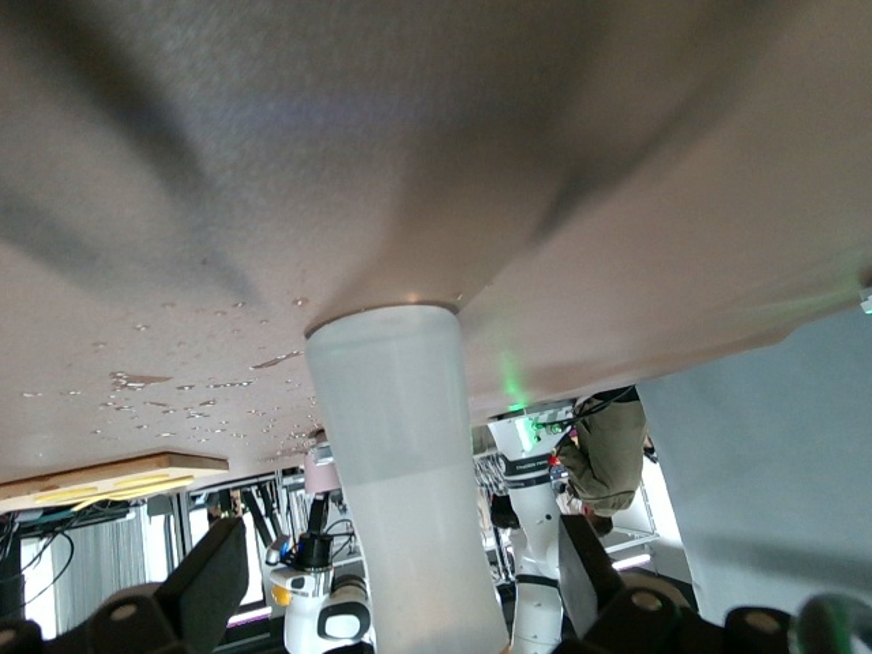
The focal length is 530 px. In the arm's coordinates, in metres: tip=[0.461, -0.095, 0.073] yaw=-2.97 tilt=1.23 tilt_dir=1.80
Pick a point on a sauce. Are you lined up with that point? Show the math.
Sauce: at (402, 463)
Going straight down, the gripper lands at: (363, 281)
Offset right in the picture ≈ -0.001 m
Offset up in the picture ≈ -0.038 m
Picture right, in the arm's axes = (cos(yaw), sin(yaw)) = (cos(-2.97), sin(-2.97)) = (-0.985, -0.171)
Picture up, in the arm's axes = (-sin(yaw), cos(yaw)) = (0.171, -0.985)
Move = offset right · picture right + offset up · picture up = -0.001 · (-0.985, -0.171) + (-0.038) · (0.171, -0.985) = (-0.006, 0.038) m
Goal = tip + move = (0.461, -0.095) + (-0.006, 0.038) = (0.455, -0.057) m
Length of the move = √((-0.006)² + 0.038²) = 0.038 m
Lined up (within 0.02 m)? 0.038 ≥ 0.02, so no
